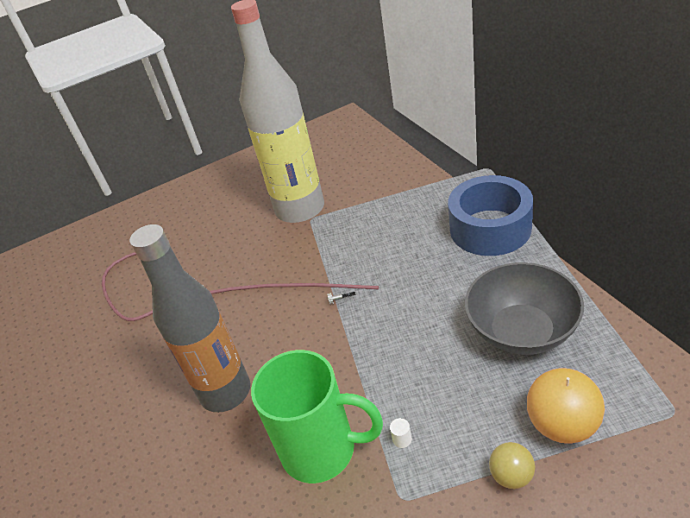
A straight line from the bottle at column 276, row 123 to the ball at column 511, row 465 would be 0.49 meters long.
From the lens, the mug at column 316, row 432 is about 0.55 meters away.
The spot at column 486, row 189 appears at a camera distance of 0.83 meters.
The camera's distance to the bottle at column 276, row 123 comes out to 0.79 meters.
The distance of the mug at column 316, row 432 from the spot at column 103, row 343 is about 0.37 meters.
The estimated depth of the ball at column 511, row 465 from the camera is 0.54 meters.
